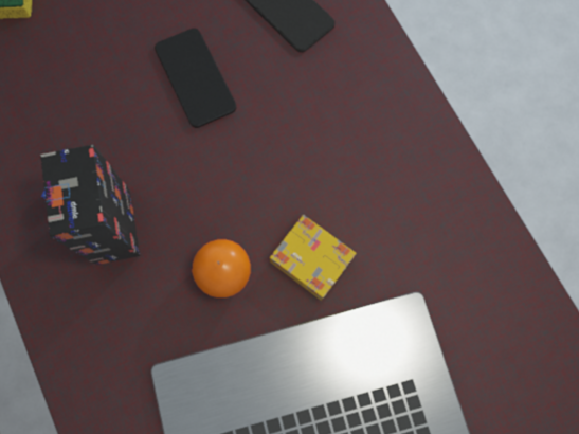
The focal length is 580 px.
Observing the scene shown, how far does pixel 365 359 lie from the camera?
719 millimetres

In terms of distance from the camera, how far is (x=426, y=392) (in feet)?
2.330

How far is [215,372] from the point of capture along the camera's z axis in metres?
0.710

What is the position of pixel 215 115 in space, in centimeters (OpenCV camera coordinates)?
(-10.3, -14.0, 80.3)

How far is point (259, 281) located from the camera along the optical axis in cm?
75.3

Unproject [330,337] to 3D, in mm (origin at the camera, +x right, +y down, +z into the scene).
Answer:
(51, 150, 724)

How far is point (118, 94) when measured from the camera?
0.817m

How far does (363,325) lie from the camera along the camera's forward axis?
72.9cm

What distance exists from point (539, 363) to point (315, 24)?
549mm

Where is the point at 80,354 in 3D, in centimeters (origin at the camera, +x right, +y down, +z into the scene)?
(-26.3, 17.3, 72.3)

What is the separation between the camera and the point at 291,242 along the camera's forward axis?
0.738 meters

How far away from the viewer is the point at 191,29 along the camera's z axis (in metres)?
0.838

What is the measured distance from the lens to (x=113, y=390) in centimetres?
71.2
